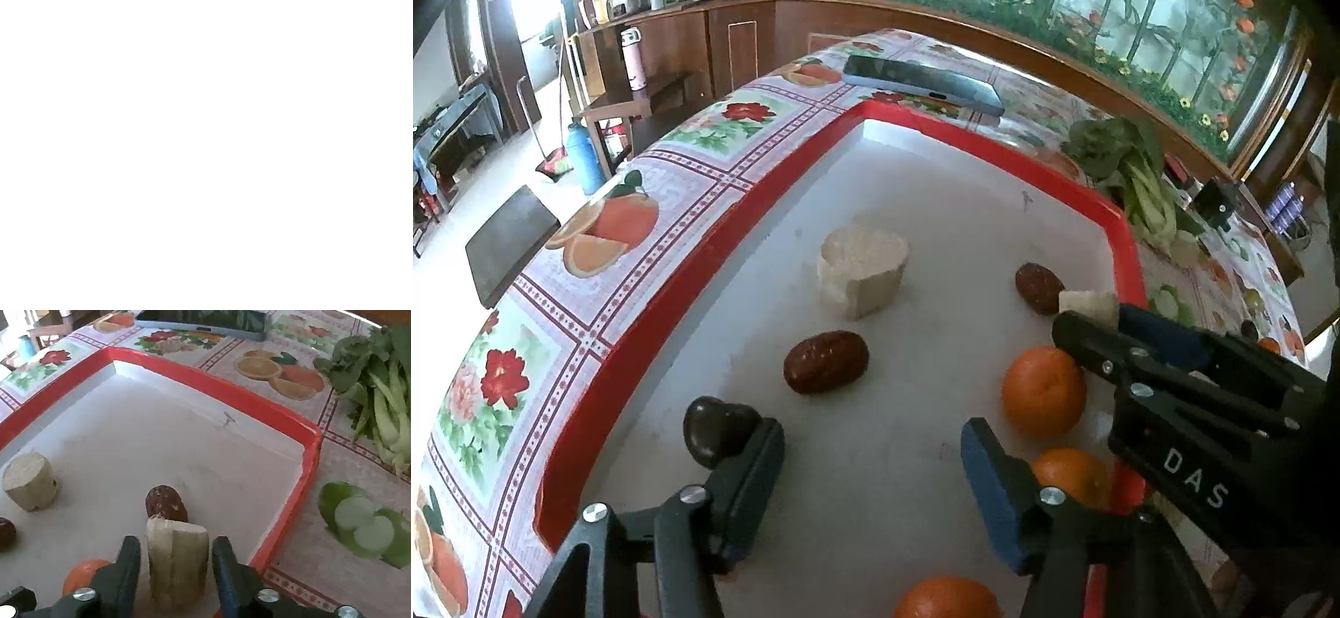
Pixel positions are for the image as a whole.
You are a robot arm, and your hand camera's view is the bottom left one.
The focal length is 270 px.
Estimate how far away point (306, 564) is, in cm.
13.0
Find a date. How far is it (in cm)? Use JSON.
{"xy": [165, 503], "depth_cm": 14.1}
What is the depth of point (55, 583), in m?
0.134
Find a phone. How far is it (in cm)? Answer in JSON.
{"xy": [203, 319], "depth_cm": 28.6}
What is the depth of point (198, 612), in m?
0.122
